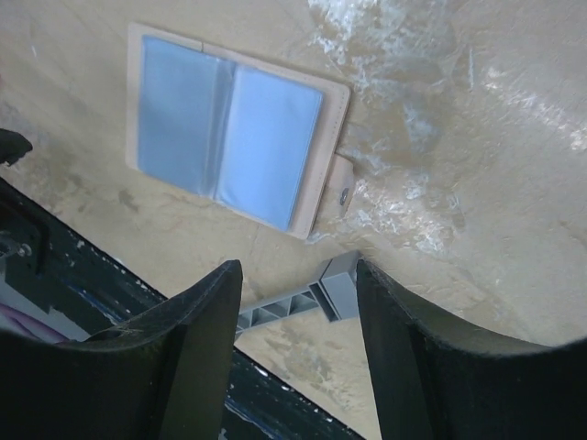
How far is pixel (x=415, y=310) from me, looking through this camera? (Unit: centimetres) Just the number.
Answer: 9.0
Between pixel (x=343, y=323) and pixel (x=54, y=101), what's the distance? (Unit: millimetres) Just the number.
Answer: 292
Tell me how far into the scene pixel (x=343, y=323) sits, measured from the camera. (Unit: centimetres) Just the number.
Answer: 27.2
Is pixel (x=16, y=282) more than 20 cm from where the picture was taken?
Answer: Yes.
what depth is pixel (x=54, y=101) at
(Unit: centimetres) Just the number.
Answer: 29.1
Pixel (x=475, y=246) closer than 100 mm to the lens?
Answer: No.
